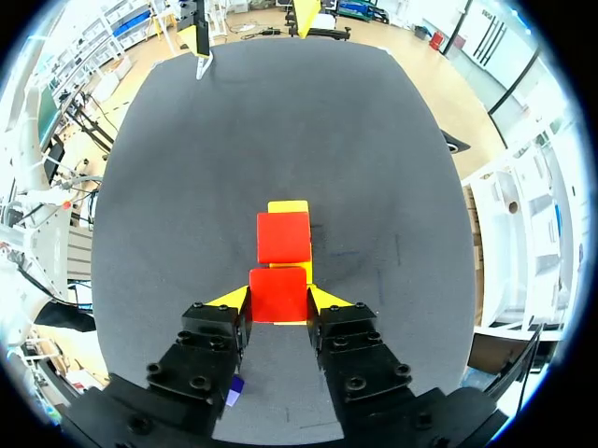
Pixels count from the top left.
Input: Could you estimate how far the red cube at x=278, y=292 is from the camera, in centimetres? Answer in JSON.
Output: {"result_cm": 12.5}
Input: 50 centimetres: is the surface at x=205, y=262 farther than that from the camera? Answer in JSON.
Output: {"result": false}
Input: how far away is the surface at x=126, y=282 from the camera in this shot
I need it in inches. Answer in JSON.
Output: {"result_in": 8.3}
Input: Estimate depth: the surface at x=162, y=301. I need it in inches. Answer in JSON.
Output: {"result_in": 8.2}
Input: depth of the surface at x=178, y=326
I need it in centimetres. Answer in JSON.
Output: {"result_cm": 20.1}
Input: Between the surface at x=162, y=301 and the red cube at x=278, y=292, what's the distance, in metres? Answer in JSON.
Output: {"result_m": 0.192}
